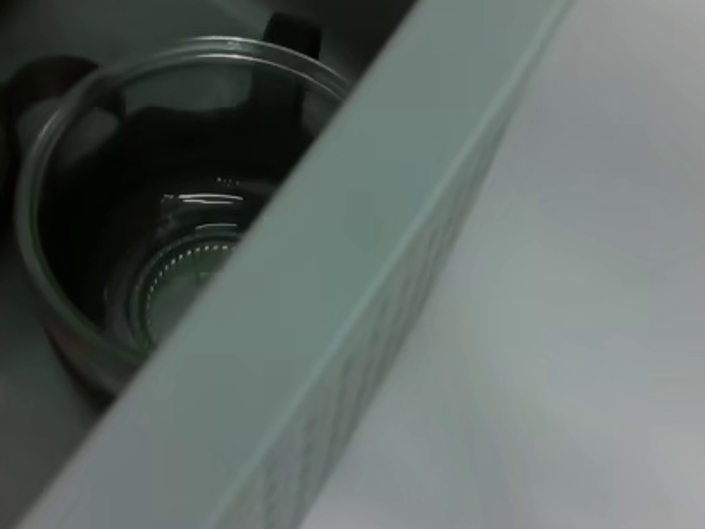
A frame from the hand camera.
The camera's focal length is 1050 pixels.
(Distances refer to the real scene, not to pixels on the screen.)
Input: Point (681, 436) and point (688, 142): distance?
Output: Approx. 7.9 centimeters
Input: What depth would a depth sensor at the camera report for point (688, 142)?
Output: Approx. 27.2 centimeters
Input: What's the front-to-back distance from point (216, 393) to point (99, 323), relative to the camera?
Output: Approx. 15.0 centimeters
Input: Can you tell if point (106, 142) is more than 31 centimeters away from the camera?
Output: No
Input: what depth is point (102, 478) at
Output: Approx. 6.5 centimeters
